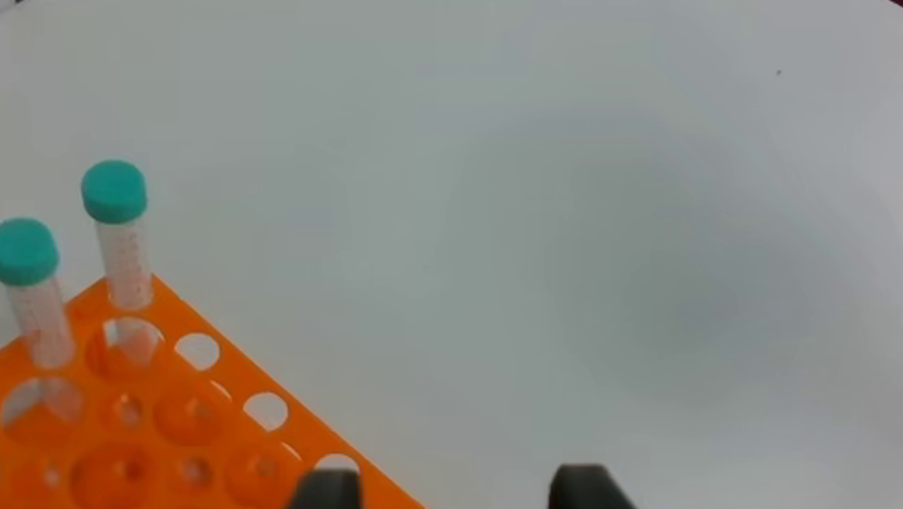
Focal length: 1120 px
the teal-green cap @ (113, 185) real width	0.019 m.
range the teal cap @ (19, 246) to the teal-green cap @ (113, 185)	0.035 m.
